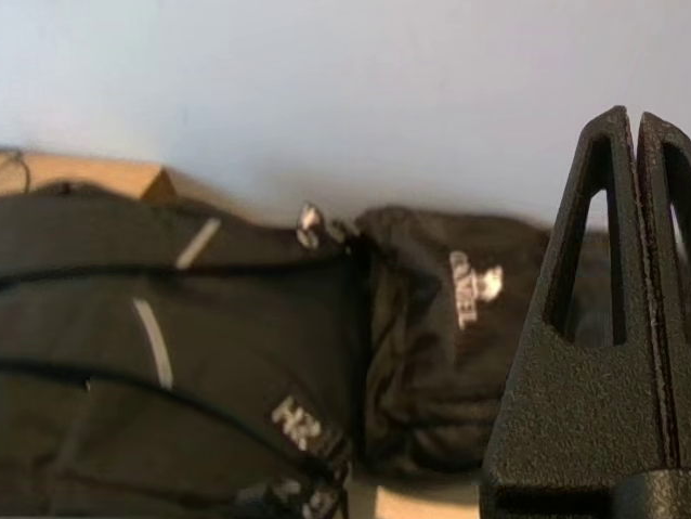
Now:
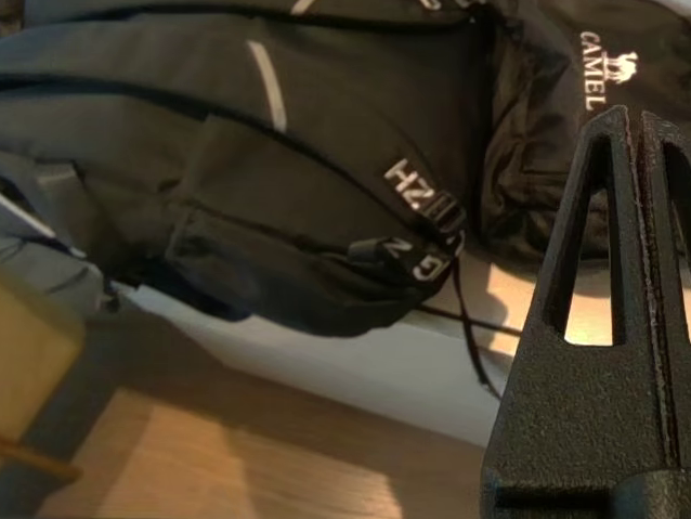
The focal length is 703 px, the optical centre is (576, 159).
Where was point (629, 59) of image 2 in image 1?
[495, 274]
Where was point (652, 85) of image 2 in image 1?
[517, 295]
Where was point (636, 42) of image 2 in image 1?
[500, 258]
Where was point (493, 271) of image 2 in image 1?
[380, 494]
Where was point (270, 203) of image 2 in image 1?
[154, 462]
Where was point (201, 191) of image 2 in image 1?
[80, 461]
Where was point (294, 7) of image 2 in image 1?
[177, 261]
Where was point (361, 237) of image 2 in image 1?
[248, 484]
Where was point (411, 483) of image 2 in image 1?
out of view
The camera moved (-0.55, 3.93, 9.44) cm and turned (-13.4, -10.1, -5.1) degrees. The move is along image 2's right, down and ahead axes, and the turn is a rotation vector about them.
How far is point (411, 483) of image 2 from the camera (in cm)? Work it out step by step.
Match in image 1: out of view, so can't triangulate
Depth by eye ~ 111.2 cm
